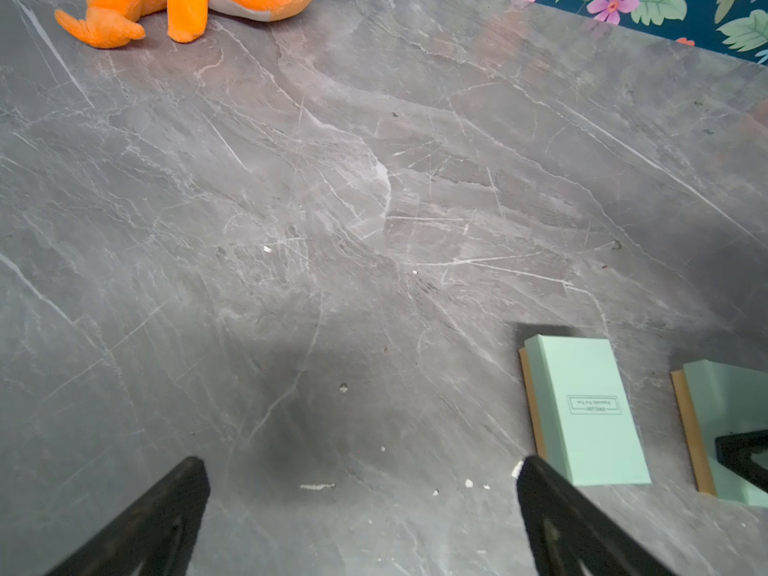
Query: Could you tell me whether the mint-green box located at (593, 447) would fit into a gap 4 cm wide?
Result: no
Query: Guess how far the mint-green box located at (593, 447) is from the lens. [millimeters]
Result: 183
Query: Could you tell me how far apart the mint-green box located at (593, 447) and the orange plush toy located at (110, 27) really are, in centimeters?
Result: 43.9
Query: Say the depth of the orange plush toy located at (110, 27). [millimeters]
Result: 257
